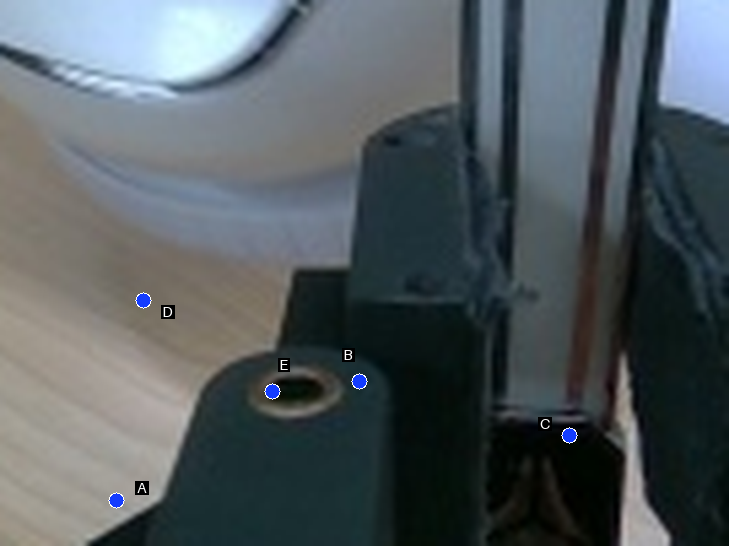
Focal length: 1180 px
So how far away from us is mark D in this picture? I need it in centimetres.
25.9

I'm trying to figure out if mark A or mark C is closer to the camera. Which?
mark C

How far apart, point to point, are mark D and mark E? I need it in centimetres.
19.1

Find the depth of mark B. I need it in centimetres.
7.2

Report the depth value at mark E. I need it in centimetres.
7.3

